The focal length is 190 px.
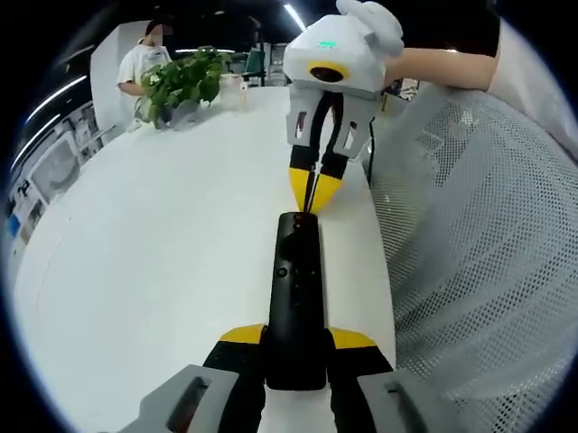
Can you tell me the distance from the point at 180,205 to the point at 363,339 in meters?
0.235

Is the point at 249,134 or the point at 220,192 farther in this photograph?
the point at 249,134

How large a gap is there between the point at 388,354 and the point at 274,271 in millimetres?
110

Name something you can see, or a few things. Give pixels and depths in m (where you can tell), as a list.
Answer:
- long black remote control (296,290): 0.129 m
- standing person (145,59)
- white table (153,262): 0.147 m
- potted plant (181,81)

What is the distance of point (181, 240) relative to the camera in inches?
6.61

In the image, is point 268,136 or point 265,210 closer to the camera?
point 265,210

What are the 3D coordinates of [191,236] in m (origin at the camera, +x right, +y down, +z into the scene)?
(-0.109, 0.002, 0.172)

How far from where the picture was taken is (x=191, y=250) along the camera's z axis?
0.161 metres

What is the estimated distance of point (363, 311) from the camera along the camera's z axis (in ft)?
0.436

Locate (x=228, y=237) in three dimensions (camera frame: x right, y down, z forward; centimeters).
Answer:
(-6.8, 0.3, 17.4)

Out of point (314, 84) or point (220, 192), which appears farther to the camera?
point (220, 192)

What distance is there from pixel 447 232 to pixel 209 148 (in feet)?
1.383

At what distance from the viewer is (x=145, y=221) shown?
0.182 m

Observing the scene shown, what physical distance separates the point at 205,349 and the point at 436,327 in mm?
264

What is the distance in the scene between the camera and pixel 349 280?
0.152 meters

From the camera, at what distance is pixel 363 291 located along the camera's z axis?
0.476ft

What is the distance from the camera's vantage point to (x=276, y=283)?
136 millimetres

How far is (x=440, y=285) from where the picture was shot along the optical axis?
19.7 centimetres
